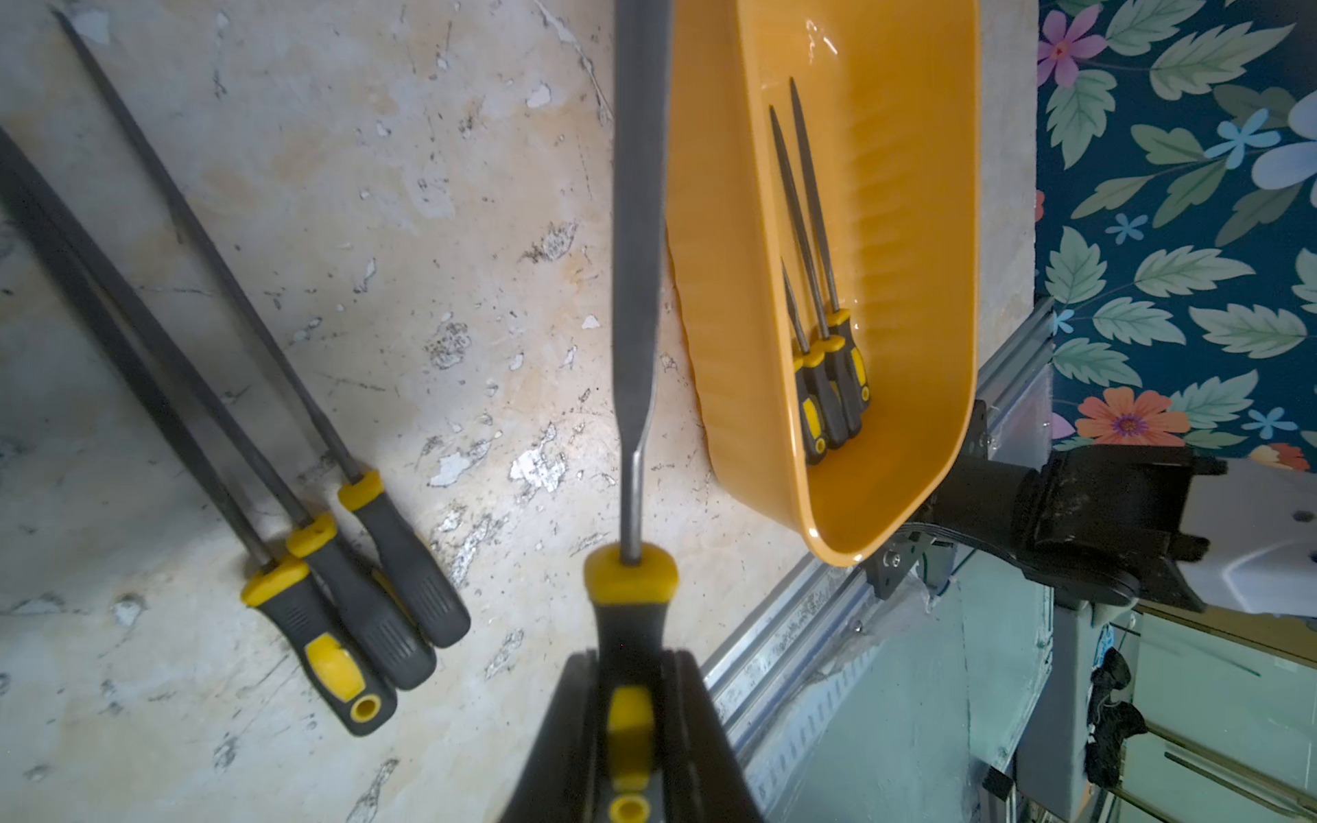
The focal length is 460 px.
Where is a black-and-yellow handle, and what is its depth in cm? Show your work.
Location: (281, 590)
Edges: (265, 570), (386, 720)
Apparent size = sqrt((386 - 265)^2 + (720 - 570)^2) = 193 px
Physical size ≈ 5.9 cm
Depth = focal length * physical size / apparent size = 460 * 5.9 / 193 = 14.1 cm
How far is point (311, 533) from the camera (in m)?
0.130
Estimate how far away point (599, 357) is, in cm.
19.4
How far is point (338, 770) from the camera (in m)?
0.155
